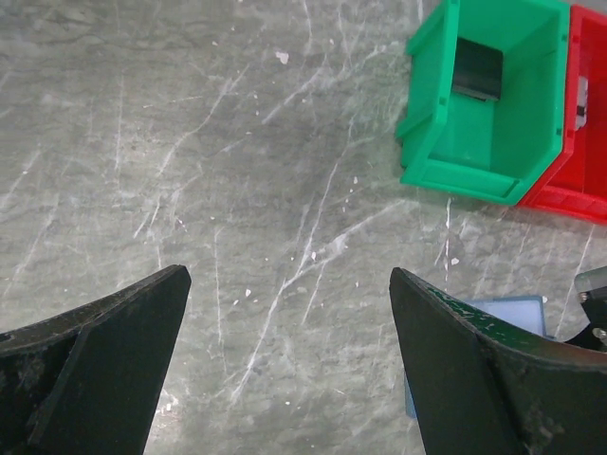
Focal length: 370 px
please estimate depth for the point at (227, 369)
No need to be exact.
31 cm

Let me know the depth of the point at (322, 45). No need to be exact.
36 cm

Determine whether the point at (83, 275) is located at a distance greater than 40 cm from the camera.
no

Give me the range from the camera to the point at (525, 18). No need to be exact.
34 cm

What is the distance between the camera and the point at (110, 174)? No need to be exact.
31 cm

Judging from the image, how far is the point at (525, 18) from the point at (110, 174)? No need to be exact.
40 cm

